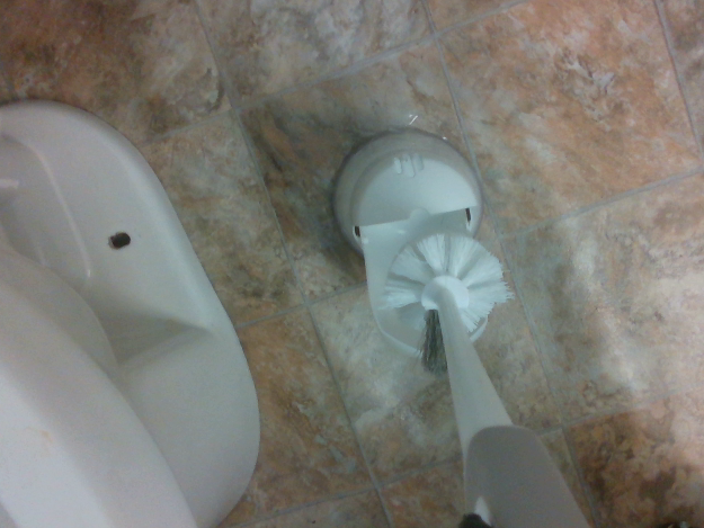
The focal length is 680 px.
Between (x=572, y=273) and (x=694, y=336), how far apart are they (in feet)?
0.420

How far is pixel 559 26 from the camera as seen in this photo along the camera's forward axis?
1.974 feet

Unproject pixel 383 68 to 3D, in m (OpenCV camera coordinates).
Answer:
(0.029, -0.178, 0.618)

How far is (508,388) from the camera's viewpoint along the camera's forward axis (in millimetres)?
659

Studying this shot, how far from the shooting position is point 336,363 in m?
0.664

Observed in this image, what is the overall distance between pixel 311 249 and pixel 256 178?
0.277ft

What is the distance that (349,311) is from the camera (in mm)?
655

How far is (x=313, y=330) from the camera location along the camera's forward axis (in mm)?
660

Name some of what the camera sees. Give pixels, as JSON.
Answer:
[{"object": "white plastic brush handle", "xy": [489, 441]}]

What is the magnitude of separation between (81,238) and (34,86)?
0.147 meters

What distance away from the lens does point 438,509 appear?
0.682 meters

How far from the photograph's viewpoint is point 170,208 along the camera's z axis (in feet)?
2.111

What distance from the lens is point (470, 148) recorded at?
24.40 inches

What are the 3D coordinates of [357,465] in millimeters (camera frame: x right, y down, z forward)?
(6, 198, 678)

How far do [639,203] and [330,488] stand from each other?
399 mm
